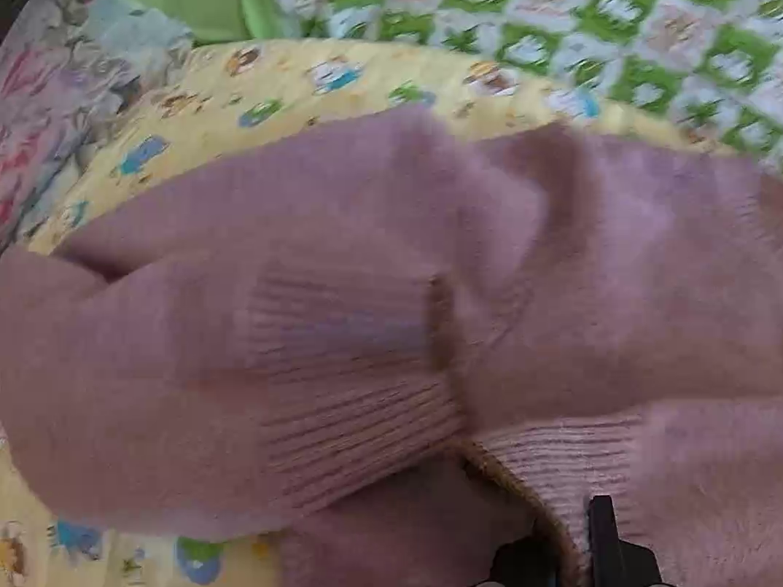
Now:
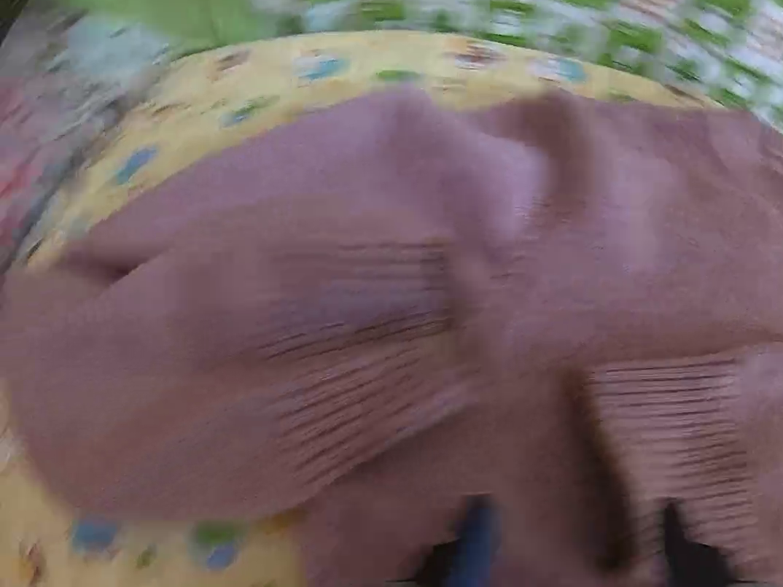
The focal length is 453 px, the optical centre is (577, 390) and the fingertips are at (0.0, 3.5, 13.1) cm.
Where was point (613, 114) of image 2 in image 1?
[621, 154]
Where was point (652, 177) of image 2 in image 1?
[652, 222]
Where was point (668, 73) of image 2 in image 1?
[684, 115]
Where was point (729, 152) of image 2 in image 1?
[731, 200]
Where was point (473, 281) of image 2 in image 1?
[469, 317]
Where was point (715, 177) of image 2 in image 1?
[714, 225]
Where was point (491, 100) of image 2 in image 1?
[504, 129]
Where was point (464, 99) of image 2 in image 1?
[477, 125]
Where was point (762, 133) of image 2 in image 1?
[766, 183]
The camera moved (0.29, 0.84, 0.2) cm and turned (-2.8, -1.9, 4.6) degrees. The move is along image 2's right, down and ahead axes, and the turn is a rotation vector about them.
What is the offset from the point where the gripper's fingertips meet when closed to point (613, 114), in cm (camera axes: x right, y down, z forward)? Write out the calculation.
Same point in image 1: (621, 154)
Lens distortion: too large to triangulate
Estimated depth: about 20.1 cm
Right of the camera: about 1.8 cm
Down from the camera: about -14.2 cm
Offset = (right, down, depth) - fingertips = (1.8, -14.2, 20.1) - (0.0, 3.5, 13.1) = (1.8, -17.7, 7.0) cm
Would closing now pinch that exact spot? no
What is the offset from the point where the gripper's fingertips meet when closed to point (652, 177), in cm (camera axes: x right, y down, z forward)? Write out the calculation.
Same point in image 1: (652, 222)
Lens distortion: too large to triangulate
Estimated depth: about 19.5 cm
Right of the camera: about 3.5 cm
Down from the camera: about -10.1 cm
Offset = (right, down, depth) - fingertips = (3.5, -10.1, 19.5) - (0.0, 3.5, 13.1) = (3.5, -13.6, 6.4) cm
Would closing now pinch that exact spot? no
